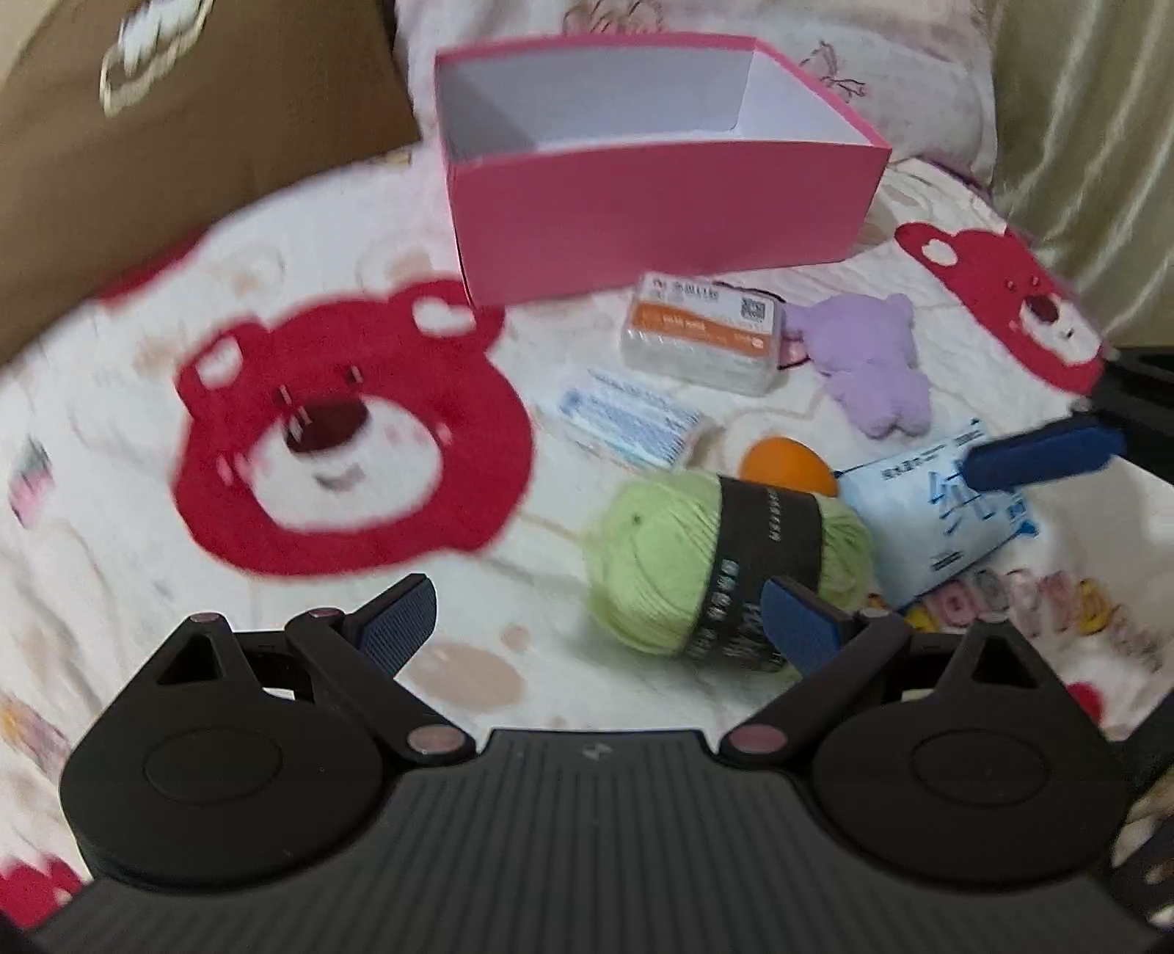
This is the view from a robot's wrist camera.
Query: How many centimeters is the purple plush from the camera along each axis? The axes are x right, y down, z forward; give signed x, y, z.
Result: 16.0, -5.4, 28.7
Query: x, y, z in centimeters of the wipes pack relative to the camera (x right, y down, z forward)?
Result: 17.9, 3.2, 24.9
